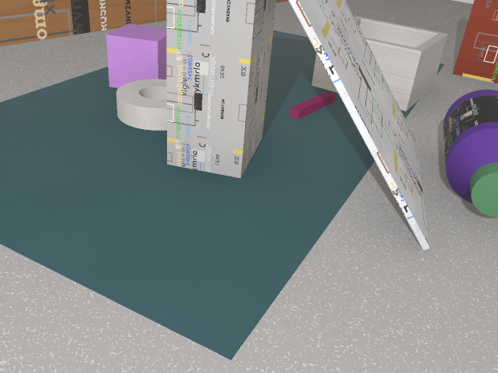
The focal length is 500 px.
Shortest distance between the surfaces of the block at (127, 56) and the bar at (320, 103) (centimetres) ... 12.5
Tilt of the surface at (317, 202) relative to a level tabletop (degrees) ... 0
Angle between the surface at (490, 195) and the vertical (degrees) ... 0
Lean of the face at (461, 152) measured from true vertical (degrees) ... 19
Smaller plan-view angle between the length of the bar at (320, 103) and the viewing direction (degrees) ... 36
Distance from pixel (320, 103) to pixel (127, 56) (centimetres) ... 18.2
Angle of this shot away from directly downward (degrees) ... 59
